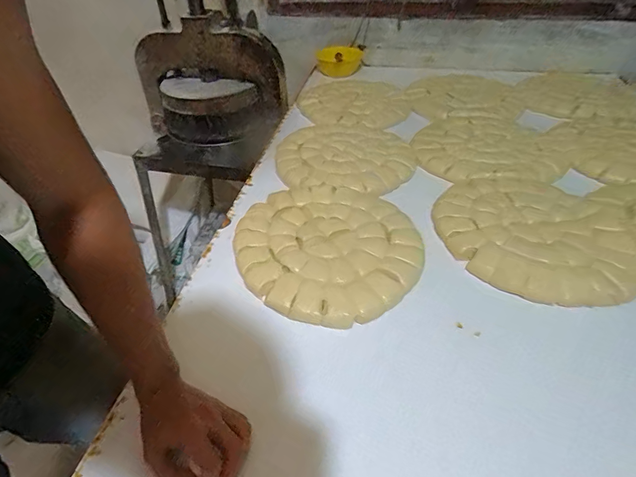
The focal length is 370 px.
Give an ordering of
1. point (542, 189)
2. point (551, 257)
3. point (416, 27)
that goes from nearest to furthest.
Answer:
point (551, 257)
point (542, 189)
point (416, 27)

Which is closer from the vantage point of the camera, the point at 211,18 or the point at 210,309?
the point at 210,309

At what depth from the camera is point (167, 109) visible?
1077mm

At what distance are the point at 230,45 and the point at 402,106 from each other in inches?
20.44

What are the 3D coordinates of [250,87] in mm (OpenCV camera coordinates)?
(-194, -431, 1053)

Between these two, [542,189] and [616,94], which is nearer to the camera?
[542,189]

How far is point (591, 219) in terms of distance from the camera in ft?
2.279

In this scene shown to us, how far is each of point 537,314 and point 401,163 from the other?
428mm

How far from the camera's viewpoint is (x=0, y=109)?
279mm

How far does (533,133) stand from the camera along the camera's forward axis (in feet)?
3.137

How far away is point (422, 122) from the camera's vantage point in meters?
1.053

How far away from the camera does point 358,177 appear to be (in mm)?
816

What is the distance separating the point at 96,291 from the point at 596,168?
1.011 m

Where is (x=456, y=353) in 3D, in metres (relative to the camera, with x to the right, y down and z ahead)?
(0.205, 0.171, 0.571)

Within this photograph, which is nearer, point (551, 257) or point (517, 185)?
point (551, 257)

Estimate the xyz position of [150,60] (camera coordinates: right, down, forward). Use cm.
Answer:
(-49.6, -52.6, 106.8)

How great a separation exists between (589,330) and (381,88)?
2.922 feet

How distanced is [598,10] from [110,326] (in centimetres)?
134.1

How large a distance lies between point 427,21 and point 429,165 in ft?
2.653

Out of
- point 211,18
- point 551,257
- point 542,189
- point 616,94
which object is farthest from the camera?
point 616,94

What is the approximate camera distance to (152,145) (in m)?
1.140

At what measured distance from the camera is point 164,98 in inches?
41.19

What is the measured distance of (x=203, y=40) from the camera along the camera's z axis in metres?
0.992
